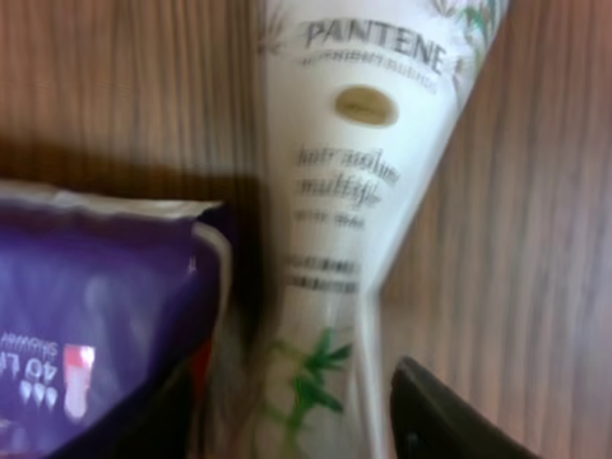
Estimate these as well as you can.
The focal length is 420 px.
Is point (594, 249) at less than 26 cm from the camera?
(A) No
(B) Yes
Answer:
B
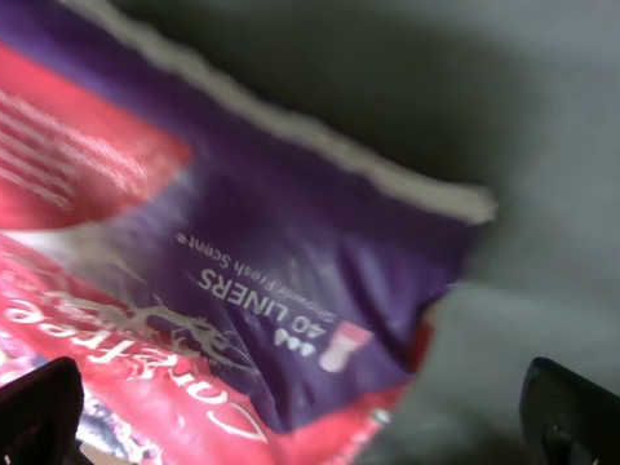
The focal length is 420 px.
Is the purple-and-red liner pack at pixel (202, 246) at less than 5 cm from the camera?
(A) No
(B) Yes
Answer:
A
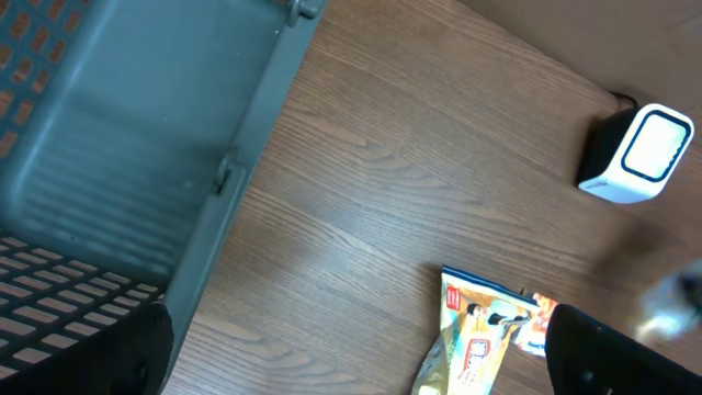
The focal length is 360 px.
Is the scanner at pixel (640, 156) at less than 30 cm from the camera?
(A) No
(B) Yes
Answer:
A
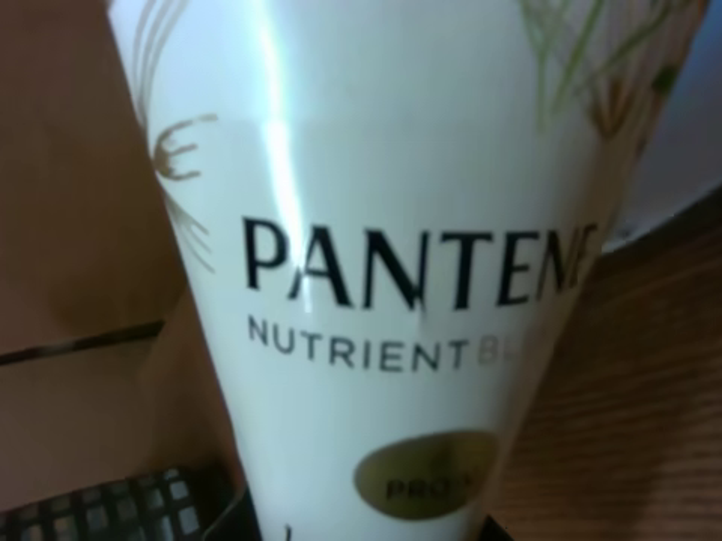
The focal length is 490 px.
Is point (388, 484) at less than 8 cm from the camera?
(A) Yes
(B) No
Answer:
A
